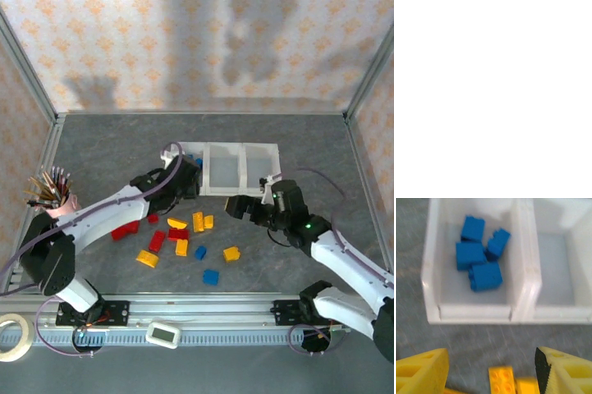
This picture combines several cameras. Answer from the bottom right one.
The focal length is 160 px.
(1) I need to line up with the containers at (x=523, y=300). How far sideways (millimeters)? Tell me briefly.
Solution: I'd say 40 millimeters to the right.
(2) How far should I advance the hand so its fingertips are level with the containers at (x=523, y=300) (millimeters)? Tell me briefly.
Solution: 106 millimeters along the approach axis.
